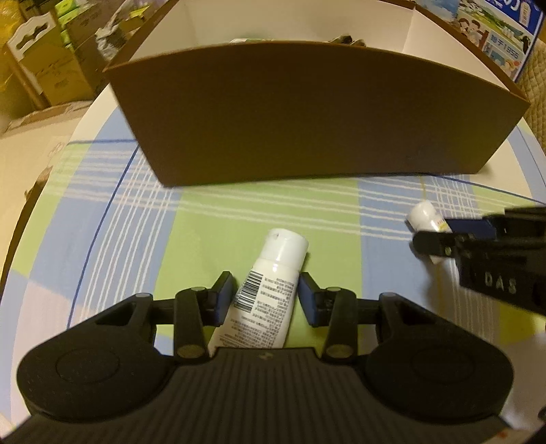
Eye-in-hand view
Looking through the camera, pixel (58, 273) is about 16.8 cm away.
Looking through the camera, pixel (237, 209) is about 20.0 cm away.
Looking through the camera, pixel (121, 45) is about 71.1 cm away.
